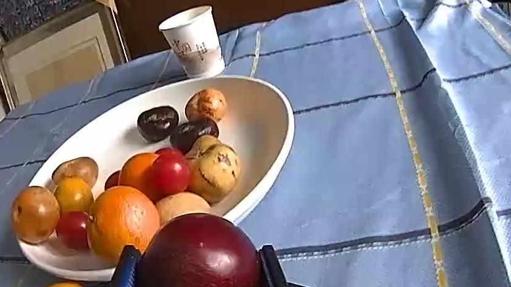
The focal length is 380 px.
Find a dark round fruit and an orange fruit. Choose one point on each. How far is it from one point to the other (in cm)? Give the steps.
Dark round fruit: at (198, 267), depth ≈ 10.1 cm
Orange fruit: at (123, 217), depth ≈ 21.3 cm
Difference in the image plane ≈ 4.3 cm
Depth difference = 21.3 − 10.1 = 11.2 cm
Total distance = √(difference in the image plane² + depth difference²) = √(4.3² + 11.2²) = 12.0 cm
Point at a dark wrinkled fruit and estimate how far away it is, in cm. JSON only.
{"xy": [158, 121], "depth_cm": 38.6}
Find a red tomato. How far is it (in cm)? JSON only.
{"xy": [71, 230], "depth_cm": 28.0}
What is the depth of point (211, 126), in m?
0.333
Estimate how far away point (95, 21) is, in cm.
132.9
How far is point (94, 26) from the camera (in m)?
1.339
